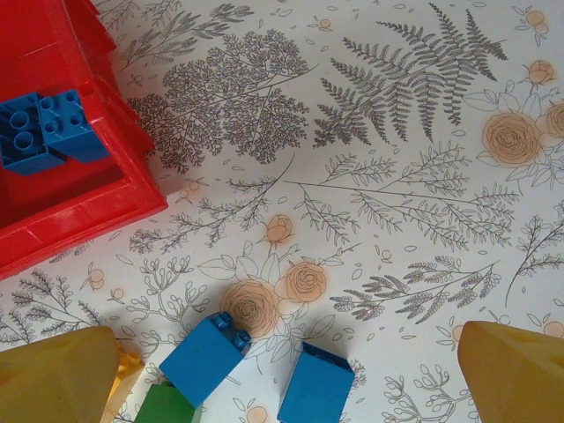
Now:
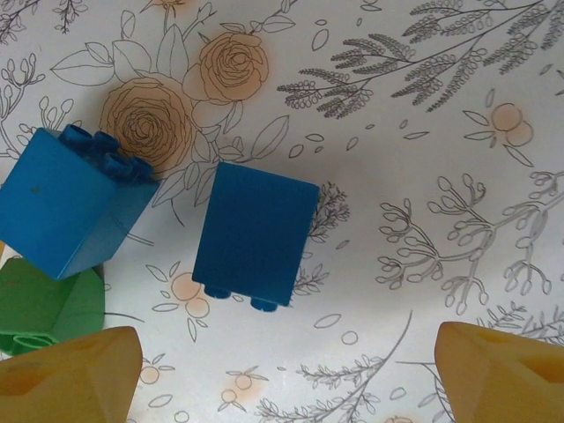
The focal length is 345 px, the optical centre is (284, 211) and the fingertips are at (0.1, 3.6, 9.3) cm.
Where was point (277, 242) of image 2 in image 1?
[329, 402]
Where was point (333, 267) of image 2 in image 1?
[353, 415]
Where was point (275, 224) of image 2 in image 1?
[329, 391]
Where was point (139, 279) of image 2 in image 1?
[226, 407]
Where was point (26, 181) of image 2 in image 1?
[192, 345]
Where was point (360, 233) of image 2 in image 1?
[372, 395]
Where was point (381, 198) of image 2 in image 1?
[385, 373]
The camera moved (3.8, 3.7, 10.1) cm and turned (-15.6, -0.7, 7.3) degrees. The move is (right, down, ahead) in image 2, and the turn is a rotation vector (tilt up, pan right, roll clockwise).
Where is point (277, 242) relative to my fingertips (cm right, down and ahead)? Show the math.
Match in image 1: (329, 402)
Lens distortion: small
Corrected for the turn = (329, 402) rotated by (15.6, 0.7, -7.3) degrees = (345, 287)
Shift in x = 345 - 277 = 68 px
Pixels from centre = 345 - 284 = 61 px
Depth = (focal length * move right - pixels from centre * move ahead) / shift = (345 * 3.8 - 61 * 10.1) / 68 = (1311 - 616.1) / 68 = 694.9 / 68 = 10.2 cm
Right of the camera = (x - centre x) * depth / focal length = (277 - 284) * 10.2 / 345 = -0.2 cm
Down from the camera = (y - centre y) * depth / focal length = (242 - 211) * 10.2 / 345 = 0.9 cm
Offset = (right, down, depth) - fingertips = (-0.2, 0.9, 10.2) - (0.1, 3.6, 9.3) = (-0.3, -2.7, 0.9) cm
Between the fingers? no
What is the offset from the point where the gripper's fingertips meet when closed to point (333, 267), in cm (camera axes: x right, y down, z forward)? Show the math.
Match in image 1: (353, 415)
Lens distortion: small
Corrected for the turn = (353, 415) rotated by (15.6, 0.7, -7.3) degrees = (367, 295)
Shift in x = 367 - 333 = 34 px
Pixels from centre = 367 - 284 = 83 px
Depth = (focal length * move right - pixels from centre * move ahead) / shift = (345 * 3.8 - 83 * 10.1) / 34 = (1311 - 838.3) / 34 = 472.7 / 34 = 13.9 cm
Right of the camera = (x - centre x) * depth / focal length = (333 - 284) * 13.9 / 345 = 2.0 cm
Down from the camera = (y - centre y) * depth / focal length = (267 - 211) * 13.9 / 345 = 2.3 cm
Offset = (right, down, depth) - fingertips = (2.0, 2.3, 13.9) - (0.1, 3.6, 9.3) = (1.9, -1.3, 4.6) cm
Between the fingers? no
